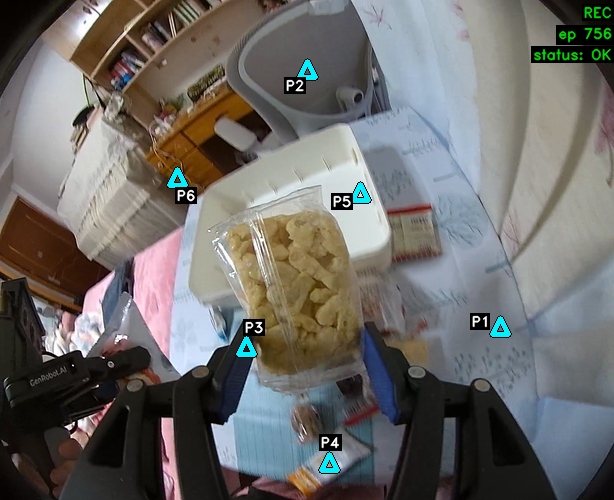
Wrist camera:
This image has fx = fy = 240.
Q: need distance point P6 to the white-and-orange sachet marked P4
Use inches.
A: 62.7
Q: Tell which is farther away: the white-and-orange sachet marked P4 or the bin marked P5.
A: bin
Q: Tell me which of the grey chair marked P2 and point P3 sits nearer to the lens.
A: point P3
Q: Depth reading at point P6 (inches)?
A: 50.2
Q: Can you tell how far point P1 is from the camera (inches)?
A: 8.5
